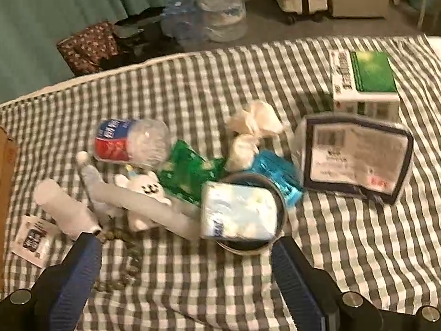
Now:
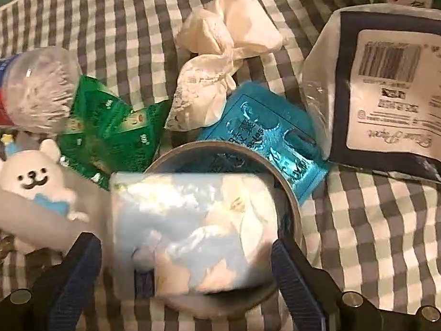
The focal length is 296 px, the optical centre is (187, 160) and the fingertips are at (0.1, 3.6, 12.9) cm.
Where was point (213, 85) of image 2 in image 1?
[248, 150]
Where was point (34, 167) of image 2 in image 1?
[151, 183]
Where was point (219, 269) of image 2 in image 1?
[251, 226]
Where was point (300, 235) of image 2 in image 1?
[287, 221]
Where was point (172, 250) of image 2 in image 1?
[231, 215]
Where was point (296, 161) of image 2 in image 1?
[287, 187]
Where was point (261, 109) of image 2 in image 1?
[270, 163]
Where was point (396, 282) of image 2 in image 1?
[340, 245]
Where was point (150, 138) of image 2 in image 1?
[215, 174]
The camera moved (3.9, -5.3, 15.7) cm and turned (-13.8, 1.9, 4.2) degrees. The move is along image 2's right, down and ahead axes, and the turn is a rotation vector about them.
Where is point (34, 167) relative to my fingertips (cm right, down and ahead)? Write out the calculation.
In image 1: (151, 183)
Lens distortion: too large to triangulate
Depth ≈ 15.8 cm
Right of the camera ≈ -9.0 cm
Down from the camera ≈ 0.4 cm
Offset = (right, down, depth) - fingertips = (-9.0, 0.4, 15.8) - (0.1, 3.6, 12.9) = (-9.1, -3.2, 2.9) cm
Between the fingers? no
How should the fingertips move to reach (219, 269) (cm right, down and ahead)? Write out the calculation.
In image 1: (251, 226)
Lens distortion: small
With the camera's turn undone = (251, 226) rotated by (13.8, -1.9, -4.2) degrees = (241, 149)
Parallax in y = 149 - 269 = -120 px
Pixels from centre = 149 - 160 = -11 px
Depth = (focal length · move down - pixels from centre · move ahead) / parallax = (296 · (-5.3) - (-11) · 15.7) / (-120) = (-1568.8 - (-172.7)) / (-120) = -1396.1 / (-120) = 11.6 cm
Right of the camera ≈ 1.3 cm
Down from the camera ≈ 4.6 cm
Offset = (right, down, depth) - fingertips = (1.3, 4.6, 11.6) - (0.1, 3.6, 12.9) = (1.2, 1.0, -1.3) cm
Between the fingers? yes
